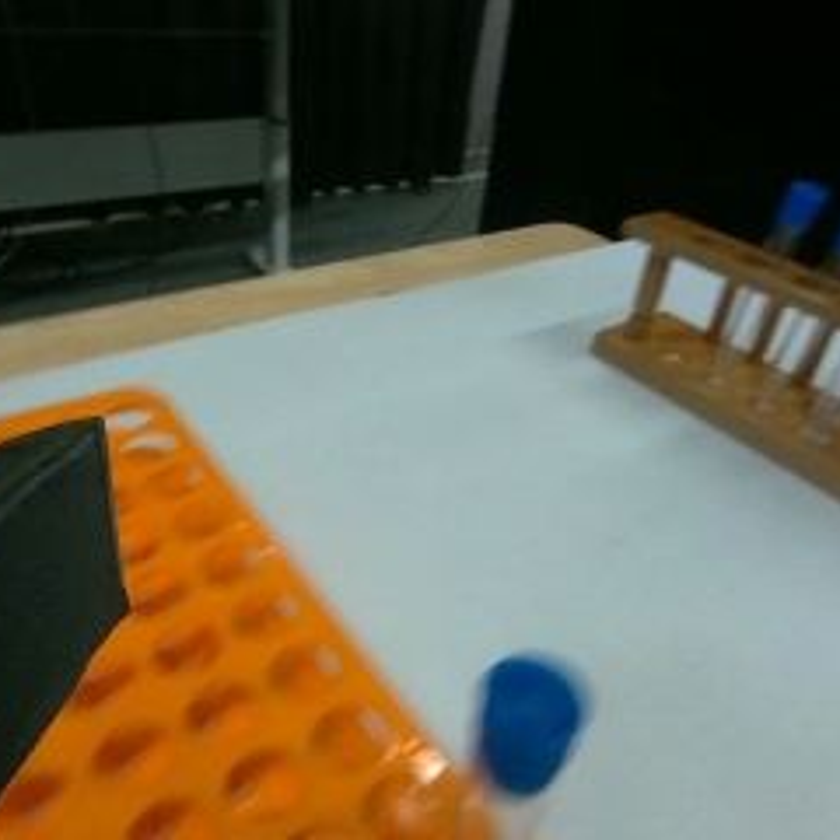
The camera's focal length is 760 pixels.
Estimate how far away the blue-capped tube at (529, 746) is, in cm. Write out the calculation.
True size ~ 1.4 cm
Edge pixels: (478, 741), (572, 751)
Size in the image = sqrt((572 - 478)**2 + (751 - 741)**2) = 95 px
Distance = focal length * true size / size in the image = 760 * 1.4 / 95 = 11.2 cm
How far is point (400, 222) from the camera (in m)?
2.391
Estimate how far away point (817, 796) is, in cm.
23.6
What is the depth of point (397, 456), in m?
0.360
